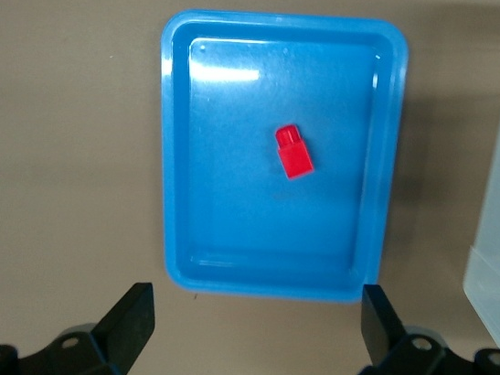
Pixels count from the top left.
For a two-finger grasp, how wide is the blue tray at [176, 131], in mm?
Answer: About 263 mm.
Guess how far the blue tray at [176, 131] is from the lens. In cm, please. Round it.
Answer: Approximately 41 cm.
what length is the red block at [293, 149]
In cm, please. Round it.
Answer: Looks like 6 cm.
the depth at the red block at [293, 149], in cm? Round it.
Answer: I'd say 39 cm.
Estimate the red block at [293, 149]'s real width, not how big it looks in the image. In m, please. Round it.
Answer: It measures about 0.03 m.
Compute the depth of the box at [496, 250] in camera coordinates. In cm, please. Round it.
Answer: Its depth is about 39 cm.
